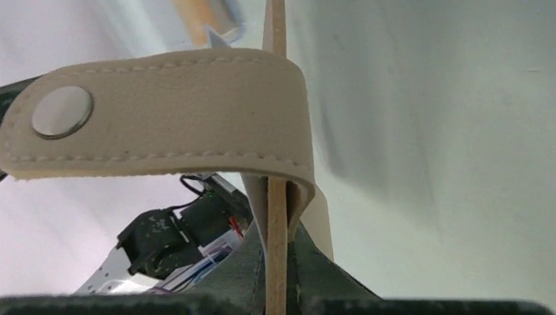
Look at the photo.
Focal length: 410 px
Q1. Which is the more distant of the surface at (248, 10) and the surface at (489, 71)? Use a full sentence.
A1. Of the surface at (248, 10) and the surface at (489, 71), the more remote from the camera is the surface at (248, 10).

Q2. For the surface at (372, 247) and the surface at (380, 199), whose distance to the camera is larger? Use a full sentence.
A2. Comparing how far the surface at (372, 247) and the surface at (380, 199) are from the camera, the farther is the surface at (372, 247).

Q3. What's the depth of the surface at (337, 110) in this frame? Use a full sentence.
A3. The camera sees the surface at (337, 110) at a depth of 18.4 cm.

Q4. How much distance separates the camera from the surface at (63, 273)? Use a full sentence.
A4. The photo places the surface at (63, 273) at a depth of 81.6 cm.

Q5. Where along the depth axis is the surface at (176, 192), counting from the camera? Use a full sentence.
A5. The distance between the lens and the surface at (176, 192) is 90.1 cm.

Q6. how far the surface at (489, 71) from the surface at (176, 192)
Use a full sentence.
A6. The estimated distance from the surface at (176, 192) to the surface at (489, 71) is 84.8 cm.

